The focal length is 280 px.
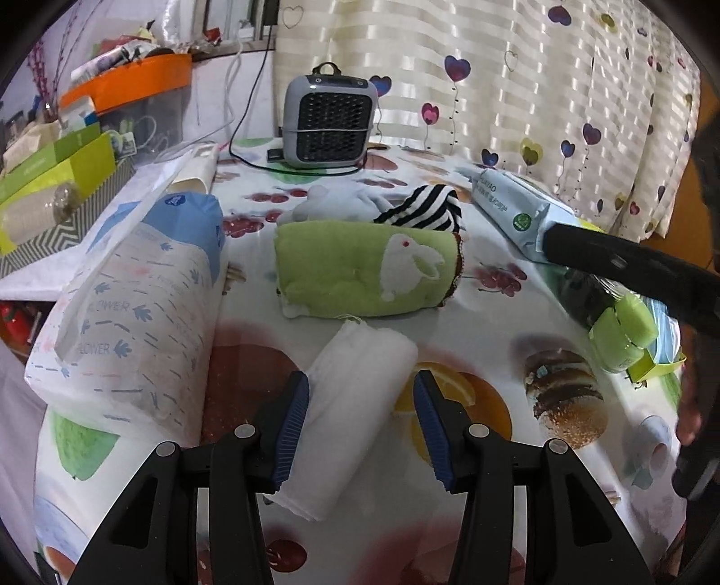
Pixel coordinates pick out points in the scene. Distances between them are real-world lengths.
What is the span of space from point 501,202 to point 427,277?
0.211 metres

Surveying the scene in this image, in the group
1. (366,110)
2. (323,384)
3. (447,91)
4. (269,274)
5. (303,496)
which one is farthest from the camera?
(447,91)

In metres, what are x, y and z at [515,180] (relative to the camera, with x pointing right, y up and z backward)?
(0.187, 0.151, -0.271)

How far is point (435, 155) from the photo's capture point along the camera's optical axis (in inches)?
19.58

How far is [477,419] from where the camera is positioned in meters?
0.138

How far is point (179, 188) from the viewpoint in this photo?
0.718 feet

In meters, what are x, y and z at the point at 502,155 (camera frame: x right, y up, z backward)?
(0.354, 0.371, -0.547)

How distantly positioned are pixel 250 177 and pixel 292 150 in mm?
63

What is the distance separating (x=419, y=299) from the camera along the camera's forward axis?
0.169 metres

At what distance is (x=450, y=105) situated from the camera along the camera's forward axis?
0.472 m

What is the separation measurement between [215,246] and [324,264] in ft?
0.218

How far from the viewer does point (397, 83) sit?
0.409 meters

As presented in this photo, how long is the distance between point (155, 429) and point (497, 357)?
0.196 metres

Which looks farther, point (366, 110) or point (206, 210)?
point (366, 110)

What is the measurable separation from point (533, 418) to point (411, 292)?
115 mm

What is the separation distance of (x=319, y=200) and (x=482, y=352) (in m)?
0.157

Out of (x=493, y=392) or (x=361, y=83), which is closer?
(x=493, y=392)

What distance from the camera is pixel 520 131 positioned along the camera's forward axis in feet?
1.644

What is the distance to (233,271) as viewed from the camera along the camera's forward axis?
192 mm

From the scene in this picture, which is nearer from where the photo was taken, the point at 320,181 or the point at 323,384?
the point at 323,384

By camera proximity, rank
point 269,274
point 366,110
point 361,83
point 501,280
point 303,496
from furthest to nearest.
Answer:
point 366,110
point 361,83
point 501,280
point 269,274
point 303,496

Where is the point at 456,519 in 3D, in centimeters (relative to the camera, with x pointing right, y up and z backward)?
(4.7, -10.5, -9.9)

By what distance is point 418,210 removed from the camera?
0.166 meters
